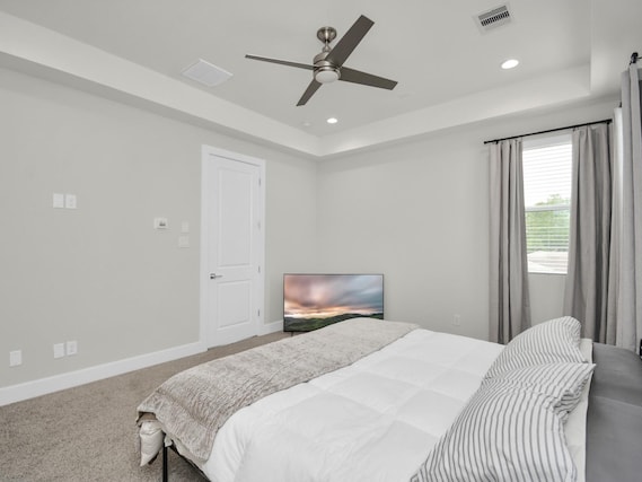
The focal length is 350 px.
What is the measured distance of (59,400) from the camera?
8.80 feet

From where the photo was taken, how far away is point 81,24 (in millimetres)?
2572

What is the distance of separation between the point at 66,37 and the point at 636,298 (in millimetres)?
4561

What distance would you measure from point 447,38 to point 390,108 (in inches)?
55.2

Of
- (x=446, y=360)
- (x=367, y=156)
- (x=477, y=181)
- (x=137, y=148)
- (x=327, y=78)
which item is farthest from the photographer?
(x=367, y=156)

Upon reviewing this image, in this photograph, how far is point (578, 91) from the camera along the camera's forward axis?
3356mm

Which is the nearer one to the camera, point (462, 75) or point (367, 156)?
point (462, 75)

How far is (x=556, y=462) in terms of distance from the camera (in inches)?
33.9

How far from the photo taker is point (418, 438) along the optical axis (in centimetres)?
127

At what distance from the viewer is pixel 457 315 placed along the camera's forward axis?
166 inches

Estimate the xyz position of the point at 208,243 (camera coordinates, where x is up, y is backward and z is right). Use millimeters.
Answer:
(-26, -4064, -1340)

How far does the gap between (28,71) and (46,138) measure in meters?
0.51

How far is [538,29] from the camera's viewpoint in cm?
276

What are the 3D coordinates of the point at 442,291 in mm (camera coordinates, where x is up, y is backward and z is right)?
(-624, -4344, 1490)

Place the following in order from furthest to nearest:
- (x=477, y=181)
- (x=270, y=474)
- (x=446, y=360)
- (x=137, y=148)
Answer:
(x=477, y=181) → (x=137, y=148) → (x=446, y=360) → (x=270, y=474)

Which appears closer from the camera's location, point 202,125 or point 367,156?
point 202,125

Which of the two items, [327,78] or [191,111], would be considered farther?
[191,111]

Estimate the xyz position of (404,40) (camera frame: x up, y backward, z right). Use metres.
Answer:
(1.64, -2.87, 0.68)

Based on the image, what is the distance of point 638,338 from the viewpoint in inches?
92.2

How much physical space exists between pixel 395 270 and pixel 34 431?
3.93 metres

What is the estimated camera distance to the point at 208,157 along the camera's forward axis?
4.06 m

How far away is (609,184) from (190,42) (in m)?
3.88

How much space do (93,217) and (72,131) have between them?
766 mm
